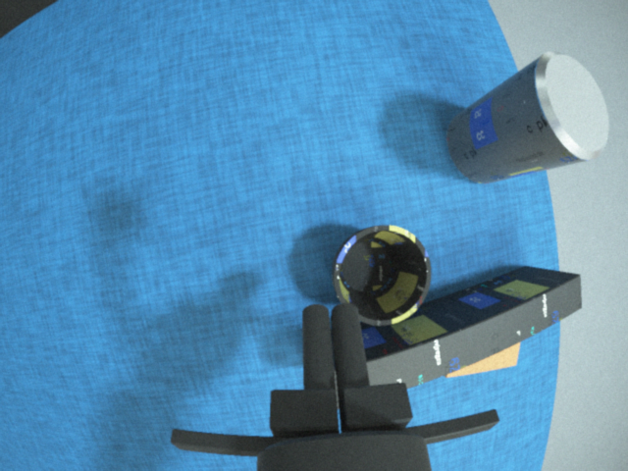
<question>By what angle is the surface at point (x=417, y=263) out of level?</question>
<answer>87°</answer>
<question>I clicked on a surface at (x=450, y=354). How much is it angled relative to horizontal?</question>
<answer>0°</answer>
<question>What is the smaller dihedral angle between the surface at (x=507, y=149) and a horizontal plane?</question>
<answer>90°</answer>
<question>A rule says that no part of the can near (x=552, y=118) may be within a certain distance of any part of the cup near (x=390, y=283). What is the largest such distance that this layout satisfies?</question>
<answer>7.9 centimeters</answer>
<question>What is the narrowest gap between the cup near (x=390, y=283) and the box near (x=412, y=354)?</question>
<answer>1.1 centimeters</answer>
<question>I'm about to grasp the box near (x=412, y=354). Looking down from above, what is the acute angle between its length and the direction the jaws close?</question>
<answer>13°</answer>
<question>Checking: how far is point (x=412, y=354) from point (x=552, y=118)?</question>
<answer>15.1 centimeters</answer>
